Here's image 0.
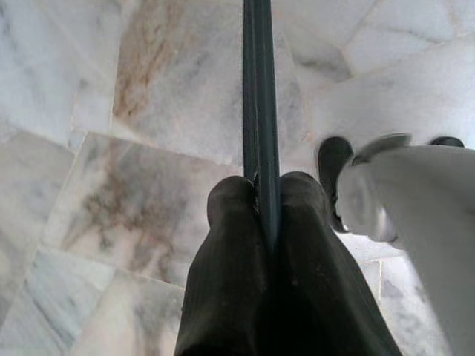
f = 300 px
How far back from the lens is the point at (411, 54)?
556 millimetres
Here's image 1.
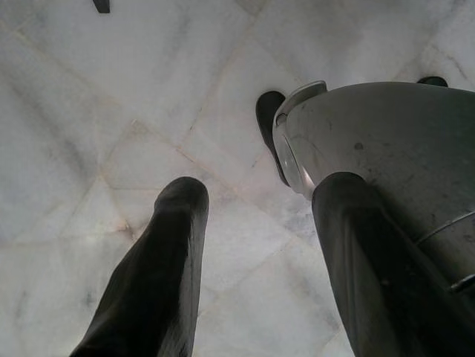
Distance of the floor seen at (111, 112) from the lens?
580 millimetres
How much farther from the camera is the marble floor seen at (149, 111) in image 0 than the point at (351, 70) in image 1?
106 millimetres
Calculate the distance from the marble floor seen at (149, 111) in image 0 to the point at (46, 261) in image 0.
473 millimetres
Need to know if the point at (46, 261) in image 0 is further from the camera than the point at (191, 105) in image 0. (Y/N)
Y
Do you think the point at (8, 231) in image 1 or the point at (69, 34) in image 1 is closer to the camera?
The point at (69, 34) in image 1
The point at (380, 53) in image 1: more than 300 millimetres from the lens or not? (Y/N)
Y
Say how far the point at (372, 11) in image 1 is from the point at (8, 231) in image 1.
867 millimetres
